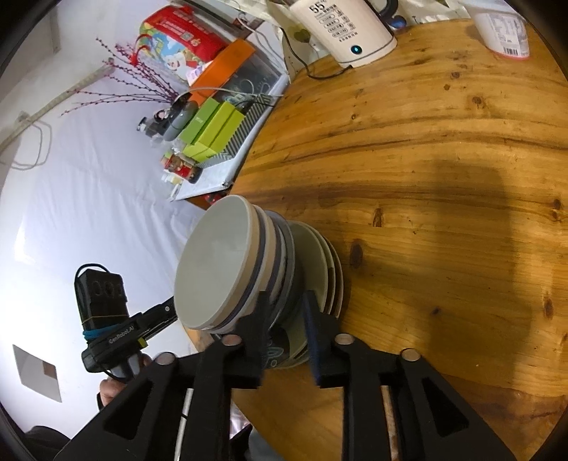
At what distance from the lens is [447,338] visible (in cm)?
10.5

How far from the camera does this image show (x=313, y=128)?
31.5cm

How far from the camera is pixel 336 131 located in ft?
0.89

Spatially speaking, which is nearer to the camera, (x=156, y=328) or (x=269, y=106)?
(x=156, y=328)

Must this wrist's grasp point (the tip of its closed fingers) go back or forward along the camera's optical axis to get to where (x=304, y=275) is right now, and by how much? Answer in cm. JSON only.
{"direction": "forward", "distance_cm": 4.5}

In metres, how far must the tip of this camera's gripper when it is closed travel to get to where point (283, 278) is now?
0.02

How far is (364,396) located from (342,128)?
30.0 centimetres

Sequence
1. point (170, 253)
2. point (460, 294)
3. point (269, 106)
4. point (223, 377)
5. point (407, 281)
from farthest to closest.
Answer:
point (170, 253) > point (269, 106) > point (407, 281) > point (460, 294) > point (223, 377)

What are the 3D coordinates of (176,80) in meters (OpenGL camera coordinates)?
(-0.457, 0.688, -0.663)

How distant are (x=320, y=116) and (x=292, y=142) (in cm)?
6.7

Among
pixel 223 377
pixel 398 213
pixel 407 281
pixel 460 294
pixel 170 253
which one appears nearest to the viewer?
pixel 223 377

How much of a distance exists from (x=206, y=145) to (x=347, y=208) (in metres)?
0.47

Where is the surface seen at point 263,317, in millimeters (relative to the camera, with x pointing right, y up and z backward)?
(-9, -35, -96)

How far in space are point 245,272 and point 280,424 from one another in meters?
0.17

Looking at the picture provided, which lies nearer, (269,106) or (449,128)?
(449,128)

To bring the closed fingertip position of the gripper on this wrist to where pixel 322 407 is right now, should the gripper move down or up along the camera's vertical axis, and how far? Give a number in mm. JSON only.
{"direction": "down", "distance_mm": 107}

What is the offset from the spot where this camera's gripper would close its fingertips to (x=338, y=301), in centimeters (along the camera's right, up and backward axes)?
(4.2, -1.1, -3.3)

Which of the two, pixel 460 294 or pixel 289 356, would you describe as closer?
pixel 460 294

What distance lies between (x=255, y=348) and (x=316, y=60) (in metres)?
0.69

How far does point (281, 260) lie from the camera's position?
145mm

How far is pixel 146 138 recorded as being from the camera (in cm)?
90.1

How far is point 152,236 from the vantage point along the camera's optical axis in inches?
40.76

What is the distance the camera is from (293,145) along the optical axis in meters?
0.34

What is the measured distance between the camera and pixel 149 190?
0.98 meters

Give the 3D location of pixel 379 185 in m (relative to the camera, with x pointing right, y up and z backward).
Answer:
(0.093, 0.053, -0.193)

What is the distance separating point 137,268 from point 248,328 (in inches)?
47.47

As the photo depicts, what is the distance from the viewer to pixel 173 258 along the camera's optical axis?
113.3cm
